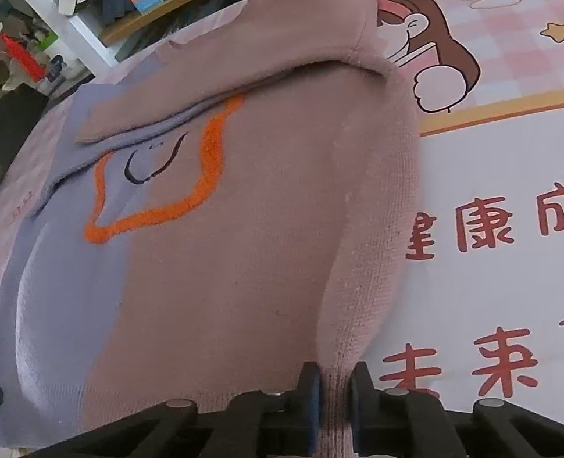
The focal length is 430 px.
Looking through the camera, the spot at (38, 421) is about 217 mm away.
When the spot at (263, 86) and the spot at (120, 367) are compared by distance to the camera, the closer is the spot at (120, 367).
Comparing the sweater at (241, 230) and the spot at (502, 133), the more distant object is the sweater at (241, 230).
A straight line from the sweater at (241, 230) to the spot at (502, 133) would be 147 mm long.
The distance separating the spot at (266, 303) and the spot at (120, 367) is roughly 86 mm.
The distance of the spot at (38, 421) from the spot at (428, 273) is about 239 mm.
